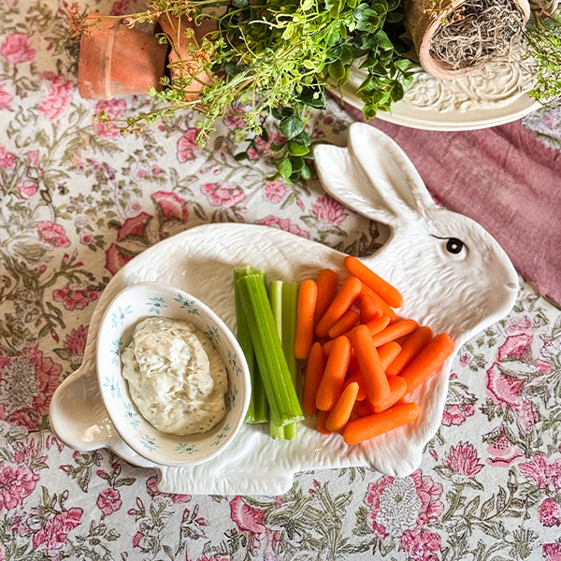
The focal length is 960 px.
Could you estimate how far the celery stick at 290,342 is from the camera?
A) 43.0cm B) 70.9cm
B
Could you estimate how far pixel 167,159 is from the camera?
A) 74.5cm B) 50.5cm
A
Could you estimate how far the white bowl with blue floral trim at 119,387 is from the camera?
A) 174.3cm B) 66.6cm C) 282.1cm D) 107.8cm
B
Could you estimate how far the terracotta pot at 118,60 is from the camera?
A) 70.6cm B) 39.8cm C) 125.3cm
A
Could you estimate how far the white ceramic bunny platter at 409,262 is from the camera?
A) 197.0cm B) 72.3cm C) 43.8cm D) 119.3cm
B
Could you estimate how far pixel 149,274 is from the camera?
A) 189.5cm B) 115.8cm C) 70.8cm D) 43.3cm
C
